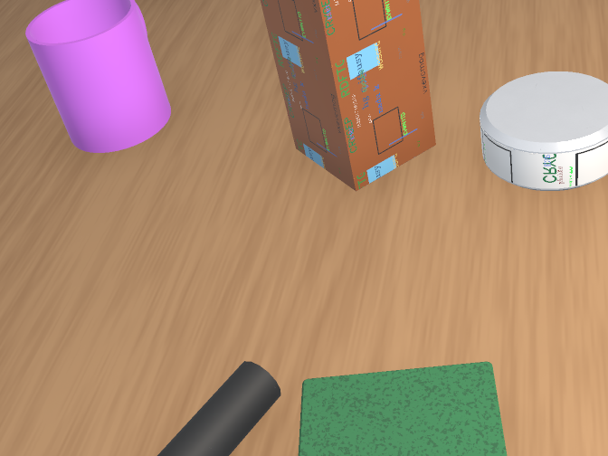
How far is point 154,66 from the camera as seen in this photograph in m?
0.64

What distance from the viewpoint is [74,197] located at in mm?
608

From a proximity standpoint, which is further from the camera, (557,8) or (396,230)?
(557,8)

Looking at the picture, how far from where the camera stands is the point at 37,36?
633mm

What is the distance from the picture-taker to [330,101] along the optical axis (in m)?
0.52

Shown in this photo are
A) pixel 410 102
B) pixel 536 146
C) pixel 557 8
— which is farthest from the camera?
pixel 557 8

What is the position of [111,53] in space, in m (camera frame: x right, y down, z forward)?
(-0.132, -0.119, 0.602)

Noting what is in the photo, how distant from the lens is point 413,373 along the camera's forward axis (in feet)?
1.29

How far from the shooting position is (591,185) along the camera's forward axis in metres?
0.51

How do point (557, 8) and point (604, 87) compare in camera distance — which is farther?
point (557, 8)

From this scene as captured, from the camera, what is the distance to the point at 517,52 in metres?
0.64

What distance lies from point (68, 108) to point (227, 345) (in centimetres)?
25.1

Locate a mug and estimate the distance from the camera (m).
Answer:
(100, 72), 0.606 m

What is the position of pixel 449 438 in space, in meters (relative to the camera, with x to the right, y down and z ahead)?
(0.060, 0.087, 0.364)

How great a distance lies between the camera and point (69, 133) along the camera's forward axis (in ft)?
2.15

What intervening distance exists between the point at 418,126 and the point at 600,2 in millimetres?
226

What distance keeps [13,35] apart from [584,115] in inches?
22.25

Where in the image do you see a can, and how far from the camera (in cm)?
[553, 130], 50.3 cm

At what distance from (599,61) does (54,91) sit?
38.5cm
